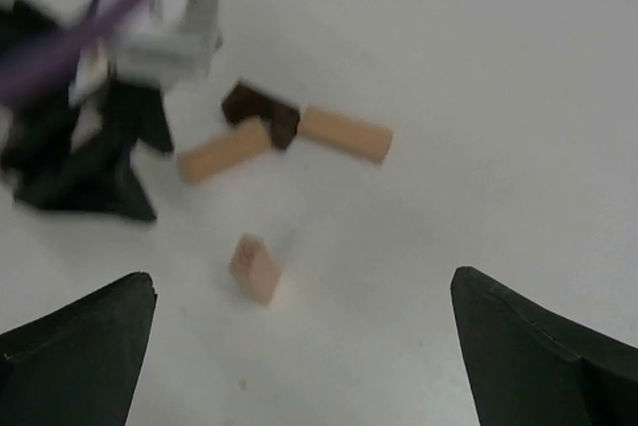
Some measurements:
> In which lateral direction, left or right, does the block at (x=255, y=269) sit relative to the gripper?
left
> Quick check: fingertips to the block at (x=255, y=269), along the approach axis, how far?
about 0.101 meters
